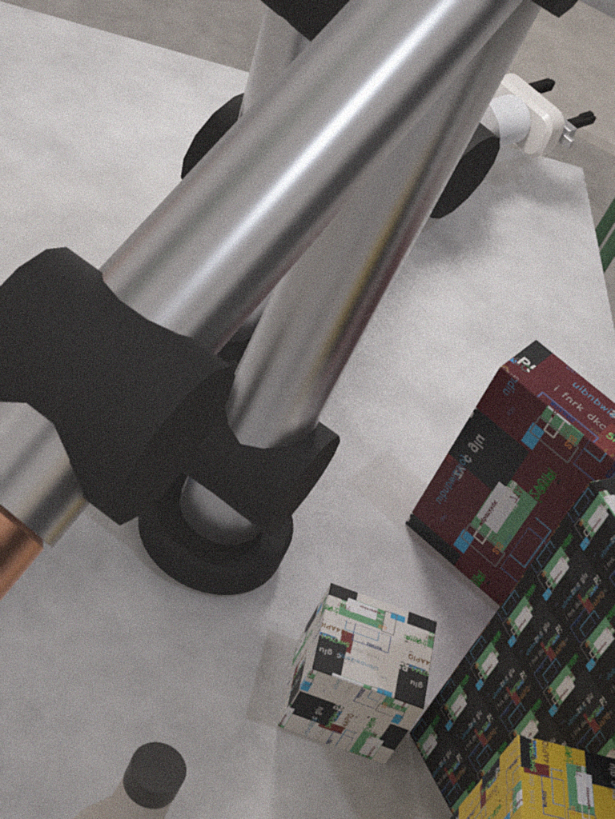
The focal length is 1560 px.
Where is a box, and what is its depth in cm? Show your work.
Location: (359, 674)
Edge pixels: (334, 746), (386, 603)
Size in the image = √((386 - 334)² + (746 - 603)²) = 152 px
Physical size ≈ 11.1 cm
Distance = focal length · physical size / size in the image = 1560 · 11.1 / 152 = 113.9 cm
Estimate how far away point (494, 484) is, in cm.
123.2
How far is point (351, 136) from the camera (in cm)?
76.9
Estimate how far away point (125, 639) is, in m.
1.14
